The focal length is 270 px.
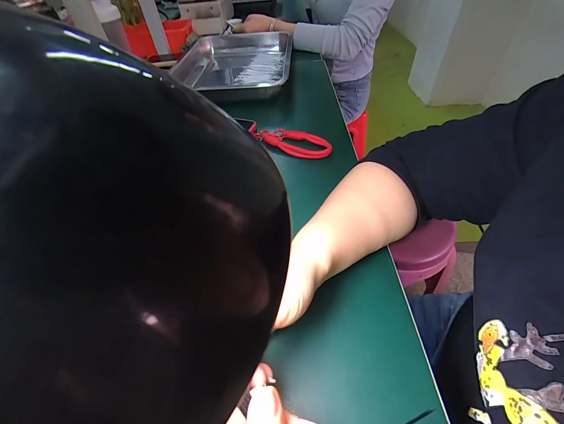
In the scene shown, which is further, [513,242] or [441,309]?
[441,309]

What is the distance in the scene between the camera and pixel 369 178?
0.264 m

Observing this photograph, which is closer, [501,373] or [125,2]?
[501,373]

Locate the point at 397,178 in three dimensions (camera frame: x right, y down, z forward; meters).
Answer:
(0.114, -0.033, 0.263)

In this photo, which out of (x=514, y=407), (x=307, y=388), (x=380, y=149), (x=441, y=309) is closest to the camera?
(x=514, y=407)

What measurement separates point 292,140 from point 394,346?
322 mm

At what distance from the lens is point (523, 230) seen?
0.182m

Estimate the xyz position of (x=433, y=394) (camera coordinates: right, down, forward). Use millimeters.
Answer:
(113, 137, 199)

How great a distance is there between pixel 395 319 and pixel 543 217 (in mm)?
131

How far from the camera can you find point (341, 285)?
10.05 inches

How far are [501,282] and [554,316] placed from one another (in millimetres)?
32

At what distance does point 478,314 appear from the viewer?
7.71 inches

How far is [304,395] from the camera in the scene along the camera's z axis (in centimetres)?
20.6

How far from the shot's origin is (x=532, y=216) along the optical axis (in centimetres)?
17.7

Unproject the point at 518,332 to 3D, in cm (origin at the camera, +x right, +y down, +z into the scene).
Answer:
(15.4, 7.8, 17.3)

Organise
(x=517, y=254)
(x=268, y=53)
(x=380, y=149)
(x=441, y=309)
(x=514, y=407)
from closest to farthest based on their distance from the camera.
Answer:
(x=514, y=407) < (x=517, y=254) < (x=380, y=149) < (x=441, y=309) < (x=268, y=53)

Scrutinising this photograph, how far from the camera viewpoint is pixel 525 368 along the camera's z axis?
0.535 ft

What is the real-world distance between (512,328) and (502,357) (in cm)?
2.0

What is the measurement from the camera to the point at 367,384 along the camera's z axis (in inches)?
8.16

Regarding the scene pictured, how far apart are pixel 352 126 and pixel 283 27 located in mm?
532

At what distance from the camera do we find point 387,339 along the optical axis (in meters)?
0.227

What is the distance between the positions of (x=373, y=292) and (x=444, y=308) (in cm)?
22.4
